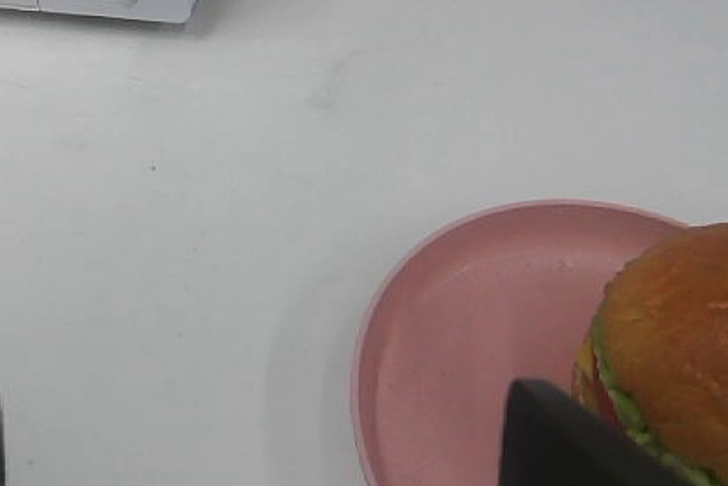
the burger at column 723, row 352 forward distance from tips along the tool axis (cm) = 16
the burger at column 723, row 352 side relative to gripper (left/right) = right
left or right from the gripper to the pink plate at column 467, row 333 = right
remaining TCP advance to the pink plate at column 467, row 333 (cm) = 25
